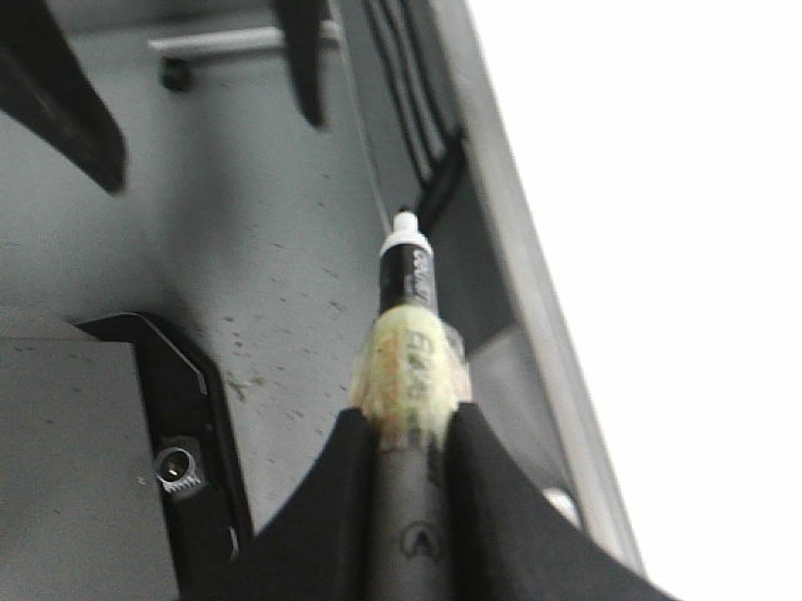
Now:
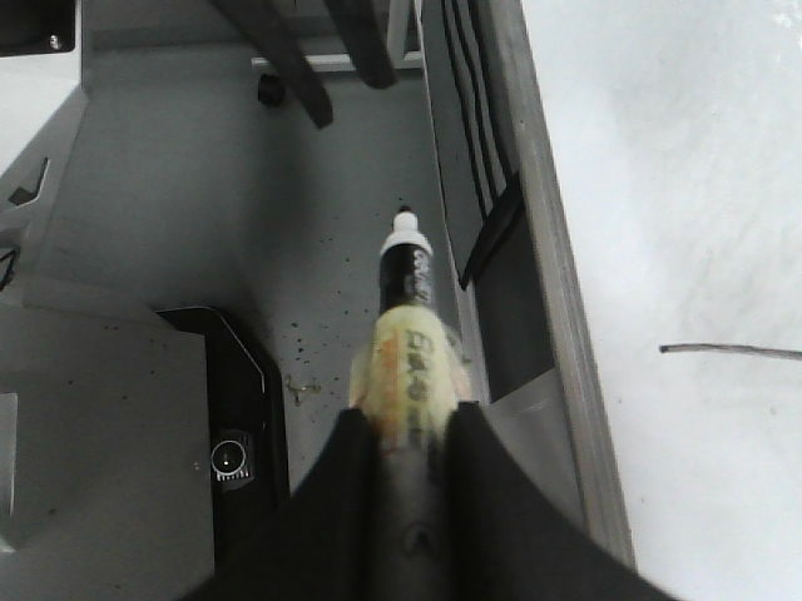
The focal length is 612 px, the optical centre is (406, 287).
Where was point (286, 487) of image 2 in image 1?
[241, 489]
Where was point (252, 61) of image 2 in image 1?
[149, 44]
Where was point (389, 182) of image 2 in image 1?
[309, 160]
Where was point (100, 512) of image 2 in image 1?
[41, 548]
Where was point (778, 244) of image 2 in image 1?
[745, 173]
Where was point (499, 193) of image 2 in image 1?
[433, 156]
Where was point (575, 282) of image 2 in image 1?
[535, 238]
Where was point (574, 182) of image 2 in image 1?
[521, 131]
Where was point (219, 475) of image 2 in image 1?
[168, 486]
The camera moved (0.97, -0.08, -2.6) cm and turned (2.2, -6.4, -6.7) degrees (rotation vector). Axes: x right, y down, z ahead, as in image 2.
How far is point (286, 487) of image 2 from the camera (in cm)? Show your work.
In image 1: (241, 489)
Lens distortion: small
Without the rotation = (241, 489) rotated by (-2.2, 6.4, 6.7) degrees = (287, 493)
Disparity in y = 493 - 487 = 6 px, too small to triangulate
Depth: about 100.3 cm
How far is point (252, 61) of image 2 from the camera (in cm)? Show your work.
In image 1: (149, 44)
Lens distortion: small
Without the rotation = (149, 44) rotated by (-2.2, 6.4, 6.7) degrees = (256, 56)
Disparity in y = 56 - 61 = -5 px, too small to triangulate
Depth: about 131.9 cm
